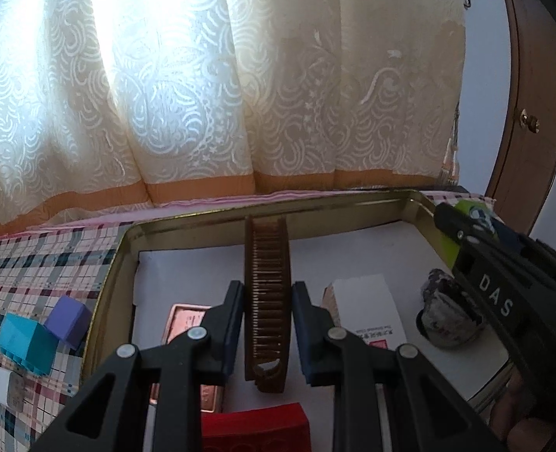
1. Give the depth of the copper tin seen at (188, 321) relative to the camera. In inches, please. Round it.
It's roughly 5 inches from the lens.
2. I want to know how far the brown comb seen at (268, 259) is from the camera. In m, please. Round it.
Depth: 0.12 metres.
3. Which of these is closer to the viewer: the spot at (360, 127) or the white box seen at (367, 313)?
The white box seen at (367, 313), it seems.
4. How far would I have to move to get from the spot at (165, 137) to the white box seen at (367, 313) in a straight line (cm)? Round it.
Estimated: 25 centimetres.
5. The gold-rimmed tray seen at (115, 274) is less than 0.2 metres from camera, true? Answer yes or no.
Yes
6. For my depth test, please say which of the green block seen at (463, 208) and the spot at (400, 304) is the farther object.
The spot at (400, 304) is the farther one.
